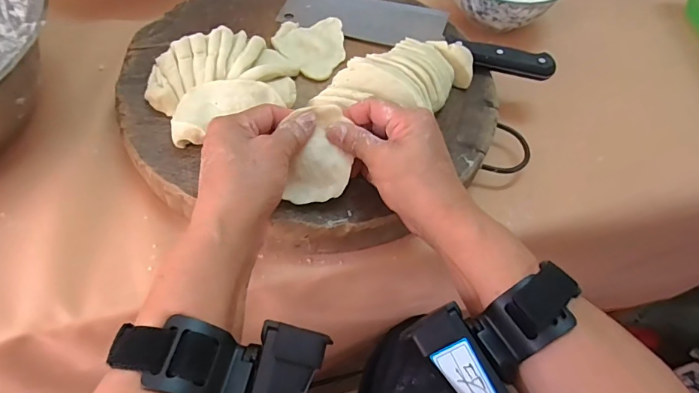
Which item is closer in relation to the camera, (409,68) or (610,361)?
(610,361)

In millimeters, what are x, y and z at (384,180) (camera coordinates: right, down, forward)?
(23, -11, 292)

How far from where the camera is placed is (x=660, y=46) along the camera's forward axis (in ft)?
1.806

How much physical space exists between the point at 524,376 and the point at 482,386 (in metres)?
0.028

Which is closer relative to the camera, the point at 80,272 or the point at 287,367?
the point at 287,367

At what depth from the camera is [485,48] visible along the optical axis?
43.8cm

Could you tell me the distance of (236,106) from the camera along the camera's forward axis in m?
0.344

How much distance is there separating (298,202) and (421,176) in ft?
0.316

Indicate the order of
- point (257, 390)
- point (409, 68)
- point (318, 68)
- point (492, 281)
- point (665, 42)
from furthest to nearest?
point (665, 42), point (318, 68), point (409, 68), point (492, 281), point (257, 390)

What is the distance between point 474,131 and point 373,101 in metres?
0.125

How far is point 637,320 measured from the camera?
3.635ft

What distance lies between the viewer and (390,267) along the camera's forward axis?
360mm

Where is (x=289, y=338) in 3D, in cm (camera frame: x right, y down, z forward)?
(-3.3, 7.8, 23.6)

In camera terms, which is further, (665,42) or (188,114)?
(665,42)

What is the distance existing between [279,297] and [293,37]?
262 millimetres

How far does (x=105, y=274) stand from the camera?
325 millimetres

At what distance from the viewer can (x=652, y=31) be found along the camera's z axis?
57.3cm

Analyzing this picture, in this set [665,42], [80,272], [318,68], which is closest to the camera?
[80,272]

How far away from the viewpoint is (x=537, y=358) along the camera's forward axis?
25.1cm

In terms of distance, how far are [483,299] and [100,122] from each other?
1.235 feet

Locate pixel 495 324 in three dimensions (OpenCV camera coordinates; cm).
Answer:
(9.0, 7.9, 26.4)

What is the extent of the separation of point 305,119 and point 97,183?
0.661ft

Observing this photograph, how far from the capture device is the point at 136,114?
369 millimetres
